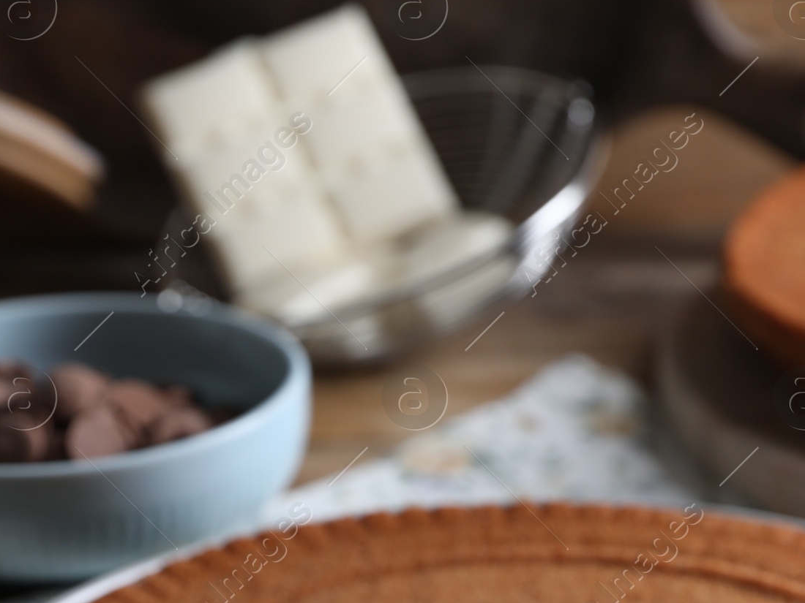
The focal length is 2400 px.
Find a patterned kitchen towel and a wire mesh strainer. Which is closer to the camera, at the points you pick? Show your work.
Patterned kitchen towel: pixel (429, 467), depth ≈ 71.3 cm
Wire mesh strainer: pixel (489, 174), depth ≈ 84.9 cm
Compare the depths: 71.3 < 84.9
Closer to the camera: patterned kitchen towel
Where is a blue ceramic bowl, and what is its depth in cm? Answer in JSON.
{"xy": [68, 492], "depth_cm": 64.1}
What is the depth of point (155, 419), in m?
0.676
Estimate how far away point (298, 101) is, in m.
0.794
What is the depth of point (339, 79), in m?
0.795
